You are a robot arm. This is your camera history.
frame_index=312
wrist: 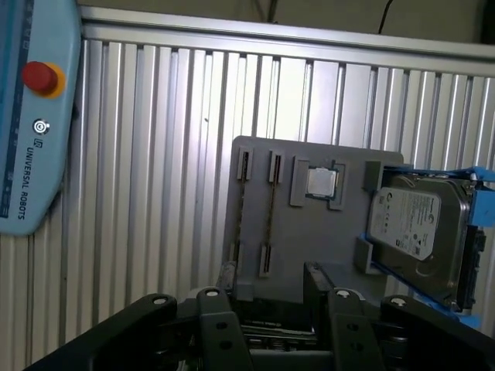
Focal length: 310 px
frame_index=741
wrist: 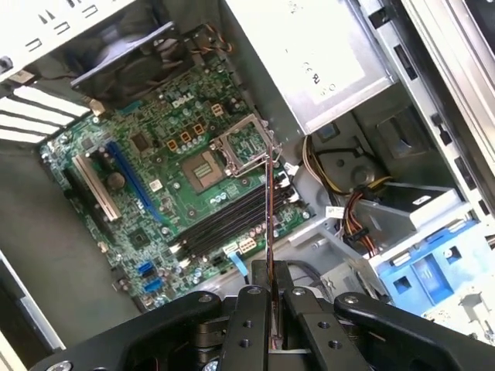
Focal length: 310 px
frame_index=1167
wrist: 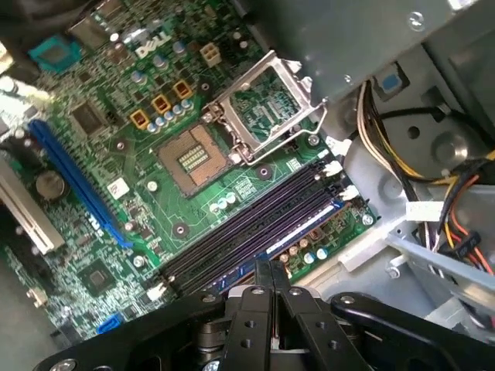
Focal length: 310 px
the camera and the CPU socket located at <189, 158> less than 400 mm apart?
Yep.
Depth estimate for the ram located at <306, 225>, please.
204 mm.
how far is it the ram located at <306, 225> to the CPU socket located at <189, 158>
95 mm.
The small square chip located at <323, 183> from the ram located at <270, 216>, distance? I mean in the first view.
71 mm.
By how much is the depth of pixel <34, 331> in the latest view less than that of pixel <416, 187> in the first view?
68 mm.
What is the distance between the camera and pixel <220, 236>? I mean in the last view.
219 mm.
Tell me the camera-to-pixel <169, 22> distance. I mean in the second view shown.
218 mm.
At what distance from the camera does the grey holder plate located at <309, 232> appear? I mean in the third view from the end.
368 mm.
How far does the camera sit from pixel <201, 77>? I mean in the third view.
219 mm.
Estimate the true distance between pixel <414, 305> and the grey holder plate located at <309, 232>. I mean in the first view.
262 mm.
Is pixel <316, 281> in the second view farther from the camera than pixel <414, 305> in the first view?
Yep.
